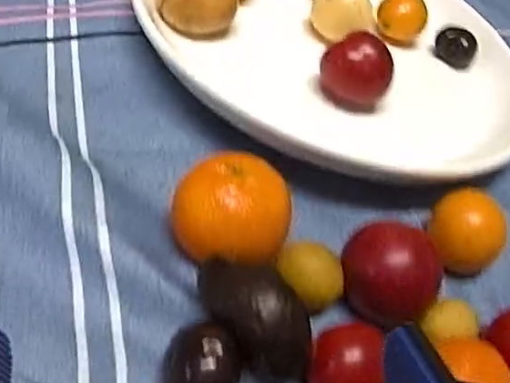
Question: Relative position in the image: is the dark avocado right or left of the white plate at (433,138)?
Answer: left

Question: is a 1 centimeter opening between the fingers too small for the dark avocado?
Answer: Yes

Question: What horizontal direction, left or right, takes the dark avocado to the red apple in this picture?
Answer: right

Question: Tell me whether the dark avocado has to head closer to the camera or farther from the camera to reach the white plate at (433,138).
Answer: farther

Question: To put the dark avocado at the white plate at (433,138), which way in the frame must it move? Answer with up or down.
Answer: up

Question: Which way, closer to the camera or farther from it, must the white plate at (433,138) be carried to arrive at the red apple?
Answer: closer

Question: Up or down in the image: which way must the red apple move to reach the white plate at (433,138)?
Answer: up

